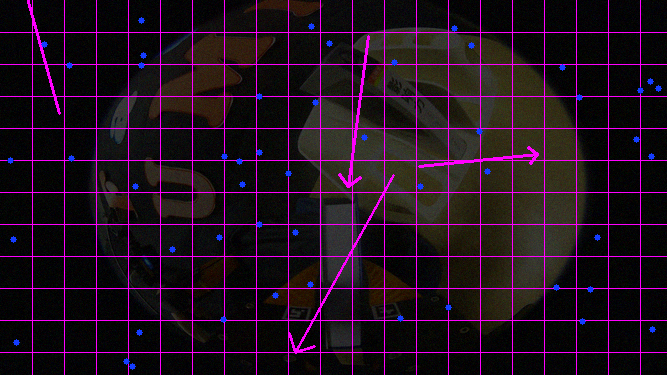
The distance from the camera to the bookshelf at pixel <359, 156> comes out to 369 mm.
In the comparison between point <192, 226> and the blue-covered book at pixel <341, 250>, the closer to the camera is the blue-covered book at pixel <341, 250>.
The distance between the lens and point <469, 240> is 185 mm.
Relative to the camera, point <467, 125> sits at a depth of 166 mm.
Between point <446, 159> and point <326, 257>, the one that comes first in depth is point <326, 257>.
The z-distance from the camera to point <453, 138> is 176 mm.
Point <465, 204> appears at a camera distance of 198 mm.
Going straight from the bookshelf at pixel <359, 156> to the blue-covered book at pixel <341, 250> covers 285 mm.
